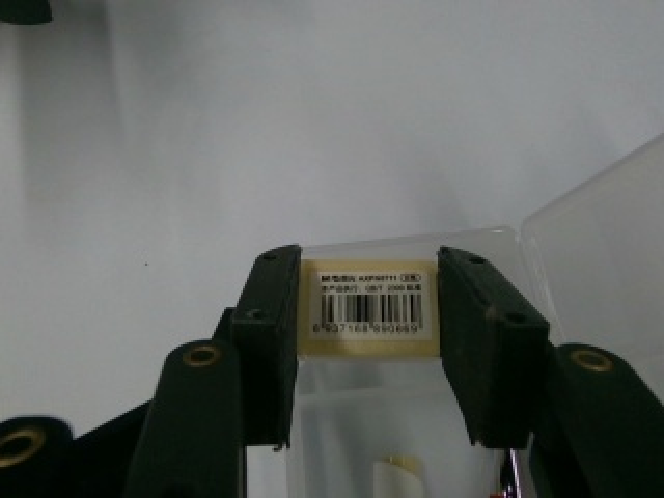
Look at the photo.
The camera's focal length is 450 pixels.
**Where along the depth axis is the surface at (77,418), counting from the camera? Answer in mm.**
Approx. 135 mm

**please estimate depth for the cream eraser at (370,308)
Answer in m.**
Approx. 0.089 m

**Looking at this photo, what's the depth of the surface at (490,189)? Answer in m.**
Approx. 0.164 m

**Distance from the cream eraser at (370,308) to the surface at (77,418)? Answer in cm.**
Approx. 10.5 cm

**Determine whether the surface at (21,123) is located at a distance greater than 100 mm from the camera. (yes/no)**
Yes

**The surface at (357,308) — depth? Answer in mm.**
Approx. 89 mm

